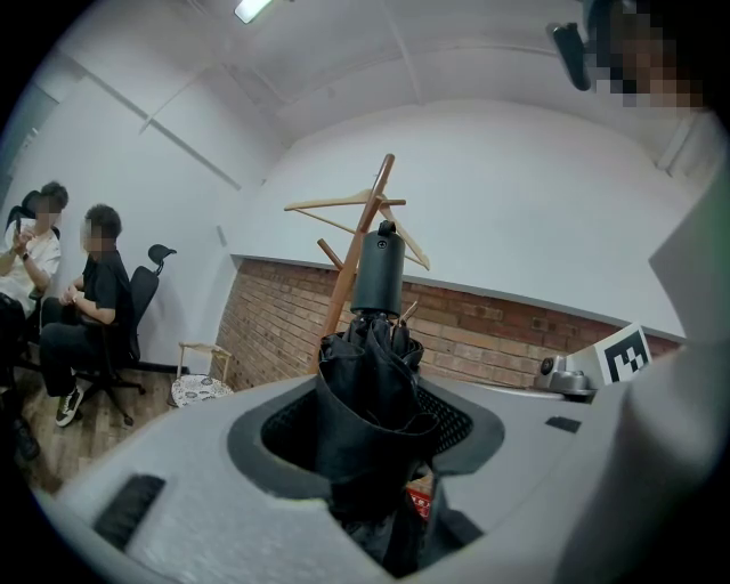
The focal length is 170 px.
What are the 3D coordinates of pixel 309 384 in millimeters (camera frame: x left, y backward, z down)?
(33, -89, 54)

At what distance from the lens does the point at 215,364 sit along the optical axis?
132.8 centimetres

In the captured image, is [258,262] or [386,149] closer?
[386,149]

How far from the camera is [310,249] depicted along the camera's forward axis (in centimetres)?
94.4

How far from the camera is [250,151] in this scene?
142.3 centimetres

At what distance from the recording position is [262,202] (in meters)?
1.490

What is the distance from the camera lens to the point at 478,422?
0.172 feet

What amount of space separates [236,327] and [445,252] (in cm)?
166.9

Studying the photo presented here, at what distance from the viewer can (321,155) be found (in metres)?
1.325

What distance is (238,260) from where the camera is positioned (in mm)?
1569

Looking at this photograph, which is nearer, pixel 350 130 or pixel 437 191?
pixel 437 191

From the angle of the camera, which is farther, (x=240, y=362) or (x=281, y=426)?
(x=240, y=362)

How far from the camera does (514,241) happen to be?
53.0 centimetres

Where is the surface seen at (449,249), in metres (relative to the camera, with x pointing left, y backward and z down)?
(-0.327, -0.628, -0.163)

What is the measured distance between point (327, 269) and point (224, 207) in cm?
149.8

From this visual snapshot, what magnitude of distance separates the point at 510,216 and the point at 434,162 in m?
0.521

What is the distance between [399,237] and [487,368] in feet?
2.344

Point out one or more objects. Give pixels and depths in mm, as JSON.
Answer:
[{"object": "folded black umbrella", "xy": [375, 375], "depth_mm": 89}]
